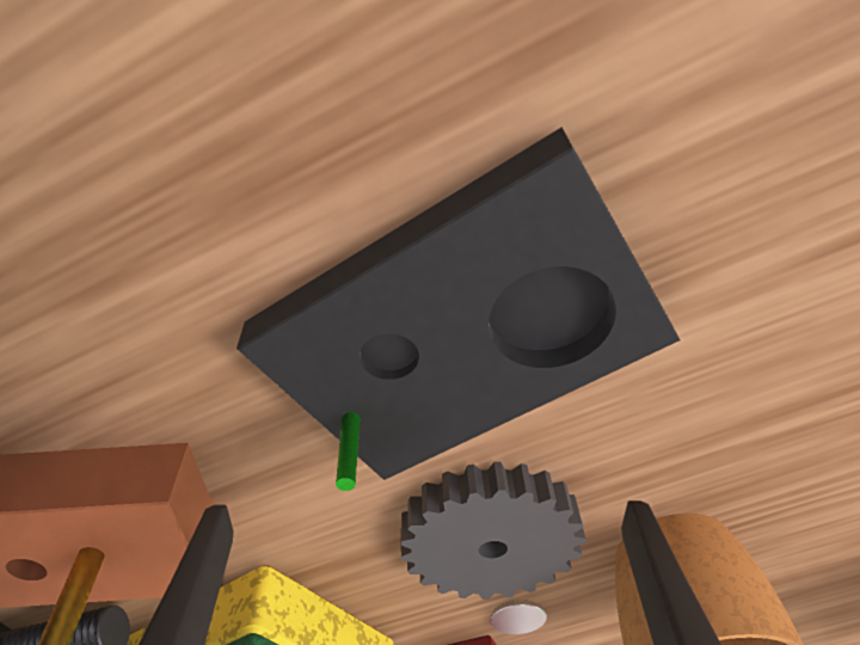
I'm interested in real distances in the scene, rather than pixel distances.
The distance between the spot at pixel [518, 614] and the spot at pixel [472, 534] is 2.6 inches.
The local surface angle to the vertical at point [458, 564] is 90°.
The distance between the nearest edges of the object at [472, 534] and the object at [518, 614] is 0.8 inches.
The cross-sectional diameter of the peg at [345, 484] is 0.2 inches.
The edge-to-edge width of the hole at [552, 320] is 1.1 inches.
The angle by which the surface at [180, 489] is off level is 90°.
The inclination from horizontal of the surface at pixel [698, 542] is 79°.
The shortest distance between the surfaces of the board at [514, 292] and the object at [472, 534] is 0.7 inches.
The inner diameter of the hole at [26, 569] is 0.4 inches.
